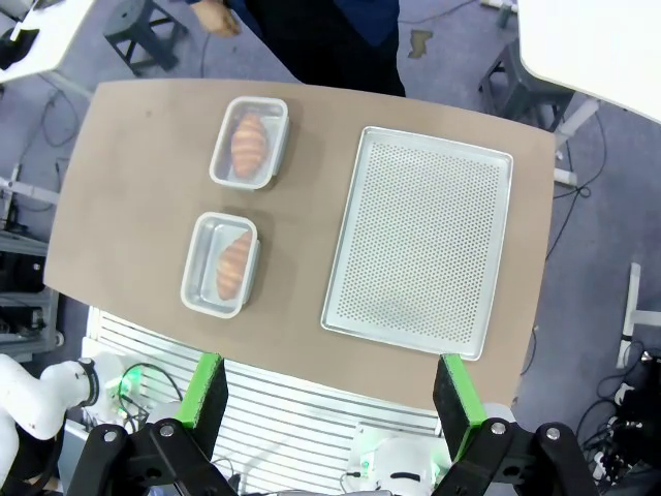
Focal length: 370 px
**Quick one: the spot at [553, 221] or the spot at [302, 424], which is farther out from the camera?**
the spot at [553, 221]

**Please report how much more distance separates the camera from the spot at [357, 469] than from the spot at [540, 210]. Use centimeters.**
about 10.1cm

**How far back from the lens is the spot at [597, 94], in centimeters?**
about 66.0cm

